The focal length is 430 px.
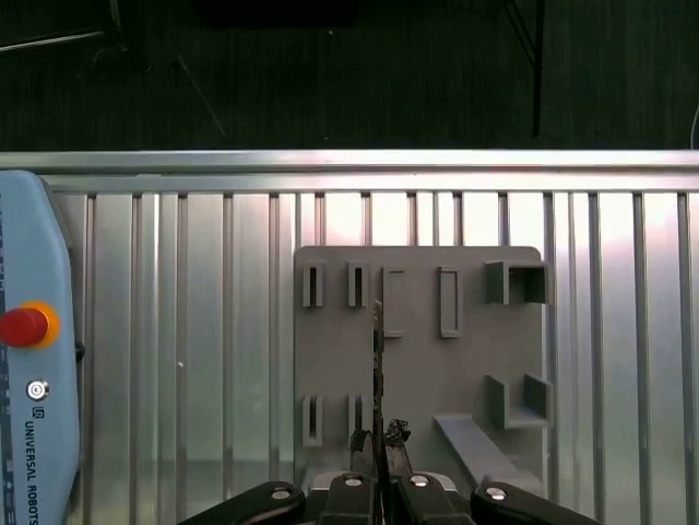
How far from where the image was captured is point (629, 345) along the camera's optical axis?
1.211 feet

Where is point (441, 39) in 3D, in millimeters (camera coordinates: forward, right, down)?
(1173, 256, -623)

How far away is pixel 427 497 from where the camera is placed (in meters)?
0.11

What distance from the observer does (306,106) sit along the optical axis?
116.0 centimetres

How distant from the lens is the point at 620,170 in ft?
1.23

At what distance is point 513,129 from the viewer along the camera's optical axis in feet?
3.80

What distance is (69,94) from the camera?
1160 mm

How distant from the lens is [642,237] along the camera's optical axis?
37.4 centimetres

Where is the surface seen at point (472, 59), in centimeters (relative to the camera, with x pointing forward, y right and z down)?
(117.0, 33.9, -56.7)

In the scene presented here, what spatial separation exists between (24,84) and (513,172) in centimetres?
135.1

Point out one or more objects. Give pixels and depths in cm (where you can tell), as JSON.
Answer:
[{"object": "red button", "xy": [24, 327], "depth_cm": 31.3}, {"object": "grey fixture plate", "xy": [416, 361], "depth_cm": 36.2}, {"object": "ram", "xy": [377, 361]}]

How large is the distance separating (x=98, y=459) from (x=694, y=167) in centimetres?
57.5

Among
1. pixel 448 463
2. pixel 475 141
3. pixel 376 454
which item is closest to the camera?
pixel 376 454

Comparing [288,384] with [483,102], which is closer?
[288,384]

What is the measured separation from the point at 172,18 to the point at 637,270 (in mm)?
1285

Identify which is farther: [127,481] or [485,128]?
[485,128]

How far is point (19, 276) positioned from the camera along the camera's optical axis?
0.33 meters

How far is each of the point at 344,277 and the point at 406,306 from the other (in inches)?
2.27
